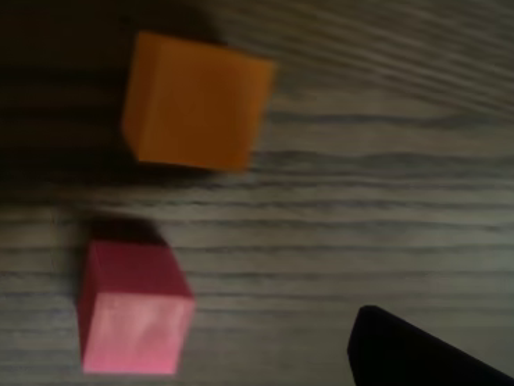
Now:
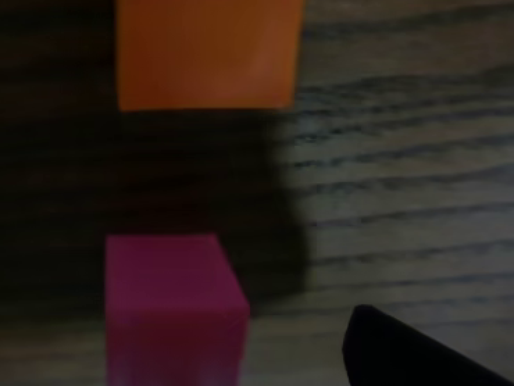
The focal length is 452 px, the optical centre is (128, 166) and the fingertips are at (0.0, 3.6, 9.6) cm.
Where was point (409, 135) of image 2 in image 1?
[310, 192]
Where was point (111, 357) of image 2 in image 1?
[91, 324]
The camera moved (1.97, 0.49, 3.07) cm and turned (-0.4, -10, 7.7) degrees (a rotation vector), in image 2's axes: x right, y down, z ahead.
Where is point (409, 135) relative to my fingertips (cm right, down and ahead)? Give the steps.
In image 1: (310, 192)
Lens distortion: small
Without the rotation = (310, 192) rotated by (0.4, 10, -7.7) degrees = (411, 159)
Disparity in y = 159 − 135 = 24 px
Pixels from centre = 159 − 166 = -7 px
Depth = (focal length × move down − pixels from centre × move ahead) ÷ disparity = (452 × 0.49 − (-7) × 3.07) ÷ 24 = (221.48 − (-21.49)) ÷ 24 = 242.97 ÷ 24 = 10.1 cm
Right of the camera = (x − centre x) × depth ÷ focal length = (409 − 128) × 10.1 ÷ 452 = 6.3 cm
Down from the camera = (y − centre y) × depth ÷ focal length = (135 − 166) × 10.1 ÷ 452 = -0.7 cm
Offset = (right, down, depth) − fingertips = (6.3, -0.7, 10.1) − (0.0, 3.6, 9.6) = (6.3, -4.3, 0.5) cm
Between the fingers? no
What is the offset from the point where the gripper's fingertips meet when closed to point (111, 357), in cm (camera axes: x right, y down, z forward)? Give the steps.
In image 1: (91, 324)
Lens distortion: small
Without the rotation = (91, 324) rotated by (0.4, 10, -7.7) degrees = (191, 319)
Disparity in x = 191 − 111 = 80 px
Pixels from centre = 191 − 128 = 63 px
Depth = (focal length × move right − pixels from centre × move ahead) ÷ disparity = (452 × 1.97 − 63 × 3.07) ÷ 80 = (890.44 − 193.41) ÷ 80 = 697.03 ÷ 80 = 8.7 cm
Right of the camera = (x − centre x) × depth ÷ focal length = (111 − 128) × 8.7 ÷ 452 = -0.3 cm
Down from the camera = (y − centre y) × depth ÷ focal length = (357 − 166) × 8.7 ÷ 452 = 3.7 cm
Offset = (right, down, depth) − fingertips = (-0.3, 3.7, 8.7) − (0.0, 3.6, 9.6) = (-0.3, 0.1, -0.9) cm
Between the fingers? yes
